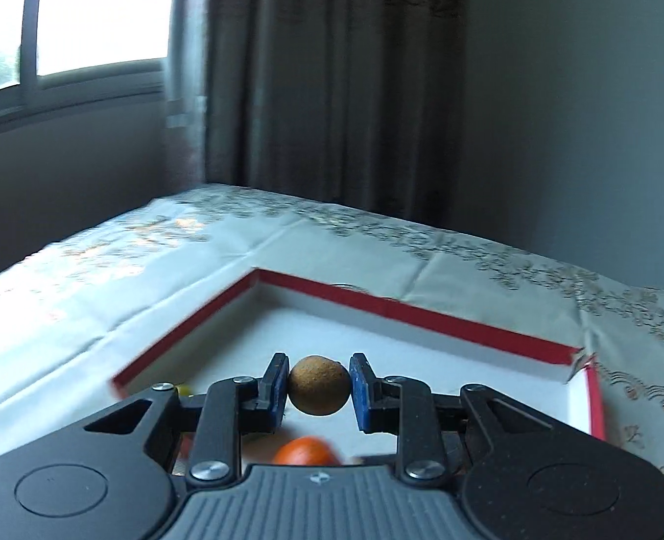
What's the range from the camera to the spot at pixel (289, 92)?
74.4cm
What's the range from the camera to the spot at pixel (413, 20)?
89.9cm
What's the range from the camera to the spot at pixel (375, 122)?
89.9cm
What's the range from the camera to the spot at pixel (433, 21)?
93.6cm
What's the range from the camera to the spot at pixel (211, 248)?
45.5cm
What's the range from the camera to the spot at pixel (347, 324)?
32.4cm
